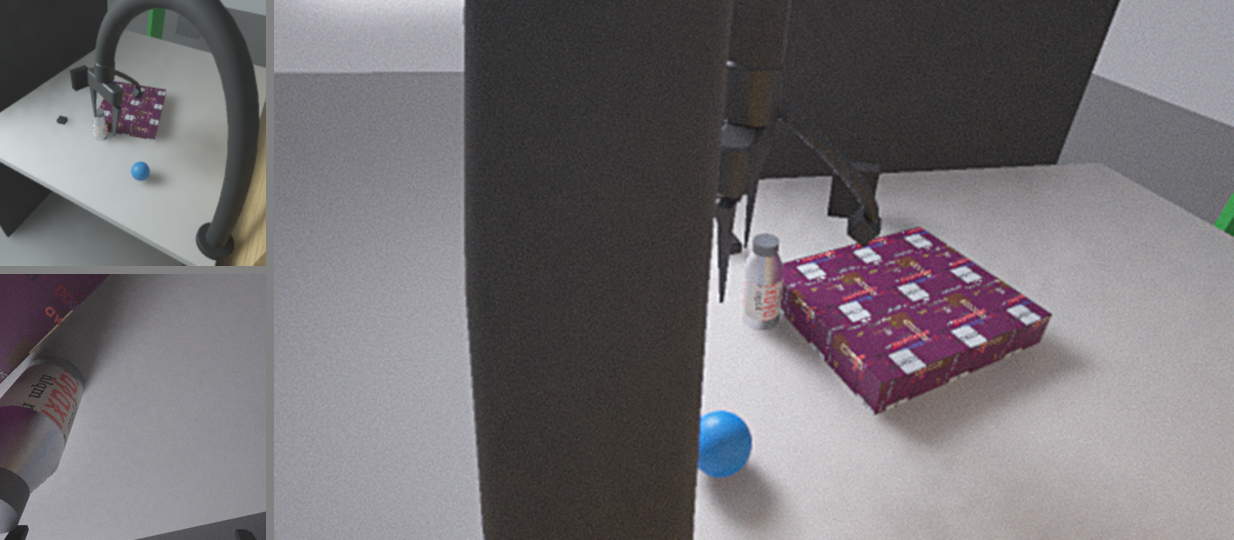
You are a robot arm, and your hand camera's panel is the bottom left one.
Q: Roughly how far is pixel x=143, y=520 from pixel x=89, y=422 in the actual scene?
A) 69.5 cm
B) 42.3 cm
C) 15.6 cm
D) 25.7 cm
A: C)
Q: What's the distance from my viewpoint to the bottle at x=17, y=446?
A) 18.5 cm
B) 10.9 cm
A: B)
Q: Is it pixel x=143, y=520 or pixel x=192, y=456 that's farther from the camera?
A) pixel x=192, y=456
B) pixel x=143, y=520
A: B)
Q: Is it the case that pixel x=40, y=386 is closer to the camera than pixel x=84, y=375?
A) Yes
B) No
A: A)
